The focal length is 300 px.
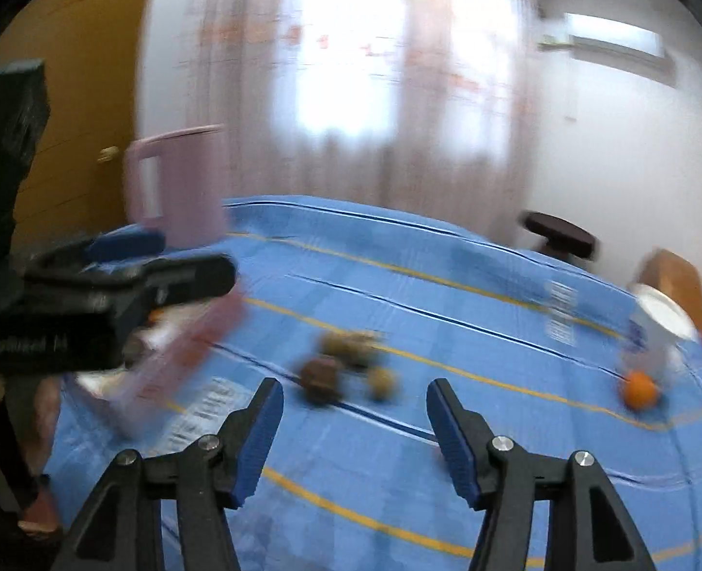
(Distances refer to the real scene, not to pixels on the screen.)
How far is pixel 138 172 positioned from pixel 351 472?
52.2 centimetres

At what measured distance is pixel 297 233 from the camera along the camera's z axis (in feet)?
1.639

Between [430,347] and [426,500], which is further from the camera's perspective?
[430,347]

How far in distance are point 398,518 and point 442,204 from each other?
1764mm

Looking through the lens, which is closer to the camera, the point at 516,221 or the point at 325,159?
the point at 325,159

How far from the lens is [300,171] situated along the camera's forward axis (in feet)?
3.850

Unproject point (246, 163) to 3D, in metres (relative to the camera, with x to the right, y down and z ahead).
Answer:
(-0.404, -0.480, 1.045)

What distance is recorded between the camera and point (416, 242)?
0.431 metres

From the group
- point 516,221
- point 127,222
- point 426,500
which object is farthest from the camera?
point 516,221

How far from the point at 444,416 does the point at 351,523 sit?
11.0 cm

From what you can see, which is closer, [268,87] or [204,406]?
[204,406]

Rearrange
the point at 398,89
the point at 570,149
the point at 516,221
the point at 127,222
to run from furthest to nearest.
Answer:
1. the point at 516,221
2. the point at 570,149
3. the point at 398,89
4. the point at 127,222

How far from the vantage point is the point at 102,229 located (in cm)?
85.8

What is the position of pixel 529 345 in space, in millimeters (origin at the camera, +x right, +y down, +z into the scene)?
(205, 65, 293)

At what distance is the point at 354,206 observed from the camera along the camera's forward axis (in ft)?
1.647

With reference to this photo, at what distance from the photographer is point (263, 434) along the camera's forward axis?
0.089 meters

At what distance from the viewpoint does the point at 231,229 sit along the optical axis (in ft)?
1.817

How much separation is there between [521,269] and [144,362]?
45.1cm

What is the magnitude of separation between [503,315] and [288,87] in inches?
44.17

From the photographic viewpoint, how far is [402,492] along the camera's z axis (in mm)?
156

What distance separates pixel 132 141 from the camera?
812 millimetres

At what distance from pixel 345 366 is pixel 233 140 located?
1050mm

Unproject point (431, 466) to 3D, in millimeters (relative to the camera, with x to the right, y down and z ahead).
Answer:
(56, 124, 173)
